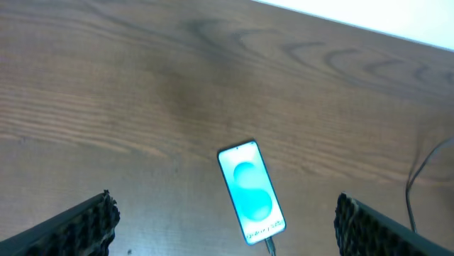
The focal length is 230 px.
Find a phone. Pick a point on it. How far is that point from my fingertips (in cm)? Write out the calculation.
Where the fingertips would meet: at (226, 209), depth ≈ 9.5 cm
Phone: at (242, 163), depth ≈ 39.6 cm
Forward = object depth - fingertip depth = 39.6 - 9.5 = 30.1 cm
Right of the fingertips ≈ 2.3 cm
Down from the fingertips ≈ 2.7 cm
Distance = √(forward² + right² + down²) = √(30.1² + 2.3² + 2.7²) = 30.3 cm
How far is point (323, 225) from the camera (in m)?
0.412
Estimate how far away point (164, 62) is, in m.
0.419
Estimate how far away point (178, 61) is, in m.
0.425
